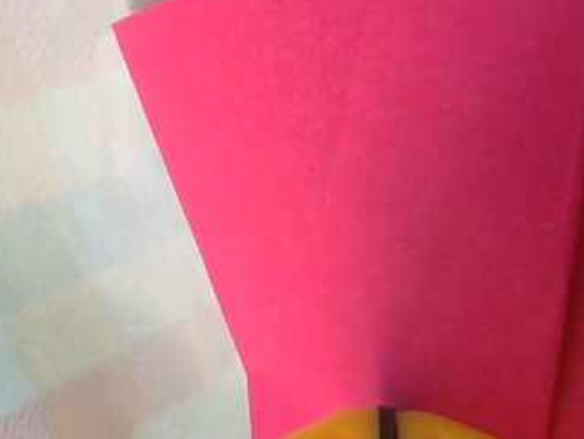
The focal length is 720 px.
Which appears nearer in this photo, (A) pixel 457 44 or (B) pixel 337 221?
(A) pixel 457 44

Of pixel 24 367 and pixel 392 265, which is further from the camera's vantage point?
pixel 24 367

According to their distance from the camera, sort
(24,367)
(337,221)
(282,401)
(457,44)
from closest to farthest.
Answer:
1. (457,44)
2. (337,221)
3. (282,401)
4. (24,367)

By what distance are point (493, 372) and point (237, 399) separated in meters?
0.07

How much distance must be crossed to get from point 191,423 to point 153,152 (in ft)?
0.23

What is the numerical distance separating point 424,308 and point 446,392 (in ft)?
0.04

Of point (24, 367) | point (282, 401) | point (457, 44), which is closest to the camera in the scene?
point (457, 44)

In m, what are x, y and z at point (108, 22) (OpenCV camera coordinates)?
(-0.029, -0.031, 0.116)

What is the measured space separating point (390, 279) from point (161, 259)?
0.07 m

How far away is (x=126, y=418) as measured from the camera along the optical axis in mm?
202

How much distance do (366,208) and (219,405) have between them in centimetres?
7.9

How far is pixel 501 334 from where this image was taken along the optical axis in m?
0.07

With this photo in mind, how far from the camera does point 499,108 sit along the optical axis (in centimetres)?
6.0

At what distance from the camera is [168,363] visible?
15.8 centimetres

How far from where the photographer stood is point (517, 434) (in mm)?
75

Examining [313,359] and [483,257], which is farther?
[313,359]

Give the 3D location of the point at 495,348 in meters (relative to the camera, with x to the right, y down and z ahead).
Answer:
(0.021, 0.013, 0.072)

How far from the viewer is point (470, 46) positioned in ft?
0.20

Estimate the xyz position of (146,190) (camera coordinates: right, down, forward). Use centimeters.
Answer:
(-2.5, -0.5, 13.0)

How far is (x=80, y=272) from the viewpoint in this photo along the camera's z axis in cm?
18.0

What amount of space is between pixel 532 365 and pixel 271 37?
0.04 meters

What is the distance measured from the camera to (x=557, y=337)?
0.216ft

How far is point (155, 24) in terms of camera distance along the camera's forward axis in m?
0.10
